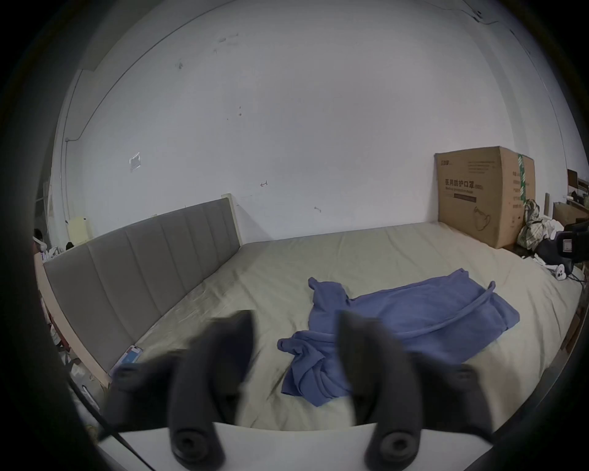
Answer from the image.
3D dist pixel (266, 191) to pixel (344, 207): 536 mm
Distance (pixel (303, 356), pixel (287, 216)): 969 mm
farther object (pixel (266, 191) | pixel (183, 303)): pixel (266, 191)
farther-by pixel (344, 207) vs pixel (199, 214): 302 mm
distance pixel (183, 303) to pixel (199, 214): 452 mm
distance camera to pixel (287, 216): 1177 mm
